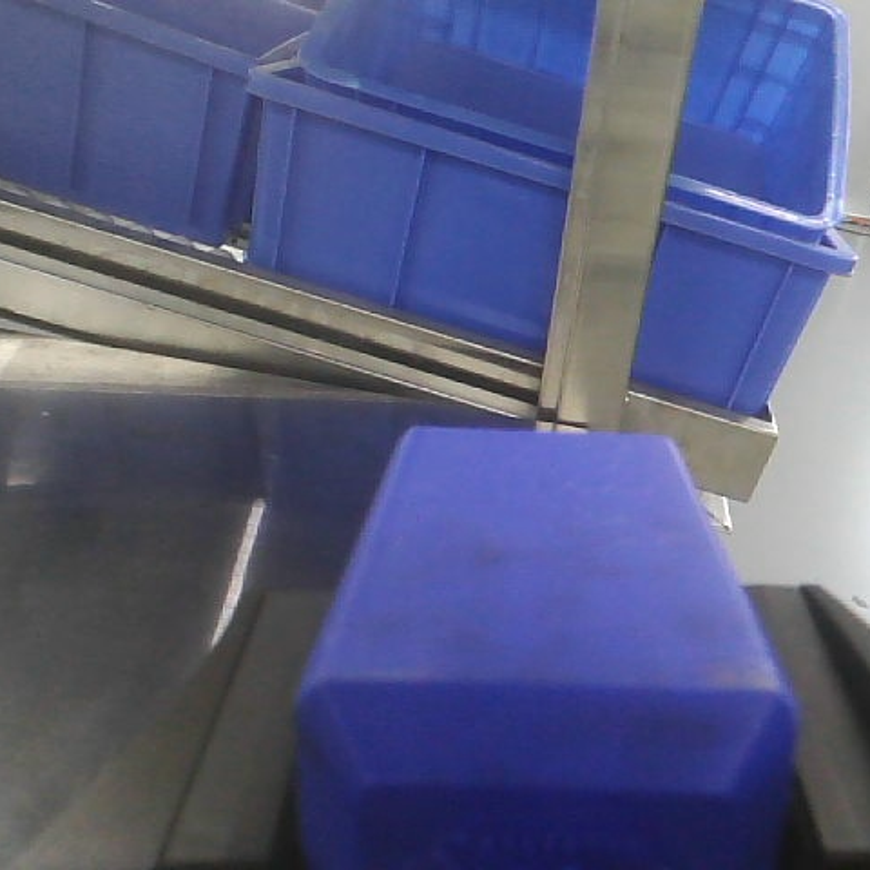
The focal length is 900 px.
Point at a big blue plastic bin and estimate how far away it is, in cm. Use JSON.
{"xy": [546, 687], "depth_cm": 7.1}
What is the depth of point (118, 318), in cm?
68.9
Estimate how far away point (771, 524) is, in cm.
192.8
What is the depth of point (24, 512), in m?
0.492
